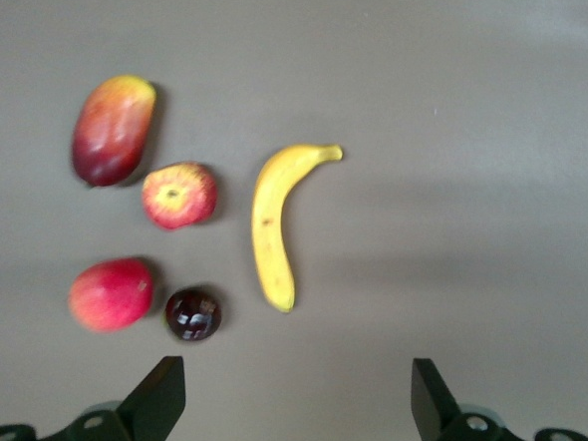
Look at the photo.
From the fingertips, the distance to the banana located at (293, 163) comes to 27.5 centimetres.
The TCP must translate sideways to align with the apple located at (180, 191), by 12.7 centimetres to the left.
The axial distance from the jaws to the apple located at (180, 191) is 21.6 centimetres.
To bring the jaws onto the apple located at (180, 191) vertically in the wrist view, the gripper should travel 8.4 centimetres up.
